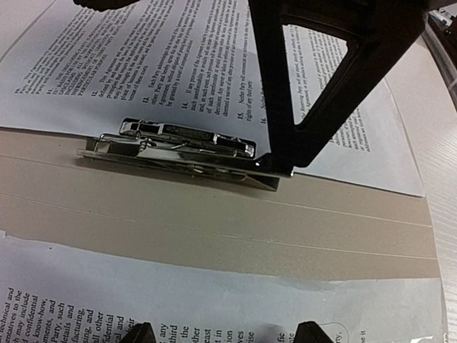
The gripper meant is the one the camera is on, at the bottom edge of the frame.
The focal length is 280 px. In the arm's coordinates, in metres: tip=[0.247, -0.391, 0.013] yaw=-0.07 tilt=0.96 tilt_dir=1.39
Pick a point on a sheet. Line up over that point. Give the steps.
Sheet: pixel (170, 61)
Where the gripper would land: (219, 340)
Error right in the picture ≈ -0.037 m
Error up in the picture ≈ 0.164 m
Picture right, in the arm's axes = (cos(yaw), sin(yaw)) = (cos(-0.07), sin(-0.07)) = (0.998, -0.070)
Picture up, in the arm's axes = (-sin(yaw), cos(yaw)) = (0.070, 0.998)
Move = error right * picture right + error up * picture up = -0.037 * (0.998, -0.070) + 0.164 * (0.070, 0.998) = (-0.025, 0.166) m
Goal = tip + move = (0.247, -0.391) + (-0.025, 0.166) = (0.222, -0.225) m
Length of the move = sqrt((-0.025)^2 + 0.166^2) = 0.168 m
Lined up to begin with (within 0.02 m)? 0.168 >= 0.02, so no
